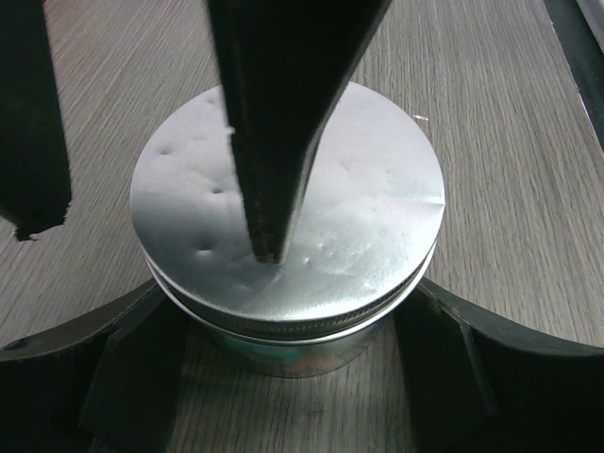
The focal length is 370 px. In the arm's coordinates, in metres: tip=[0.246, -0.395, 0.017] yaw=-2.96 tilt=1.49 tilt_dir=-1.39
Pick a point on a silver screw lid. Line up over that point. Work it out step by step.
Silver screw lid: at (344, 209)
Going straight down, the gripper lands at: (295, 281)
Offset right in the picture ≈ 0.016 m
Offset up in the picture ≈ -0.015 m, after correcting for the viewing angle (in raw pixels, the point is above the landing spot)
Picture right, in the arm's axes = (cos(yaw), sin(yaw)) = (cos(-2.96), sin(-2.96)) = (-0.984, -0.181)
Picture up, in the arm's axes = (-sin(yaw), cos(yaw)) = (0.181, -0.984)
Move = offset right × picture right + offset up × picture up = 0.016 × (-0.984, -0.181) + (-0.015) × (0.181, -0.984) = (-0.018, 0.012) m
New position = tip + move = (0.246, -0.395) + (-0.018, 0.012) = (0.228, -0.383) m
Length of the move = √((-0.018)² + 0.012²) = 0.022 m
Lined up already (within 0.02 m)? 0.022 ≥ 0.02, so no
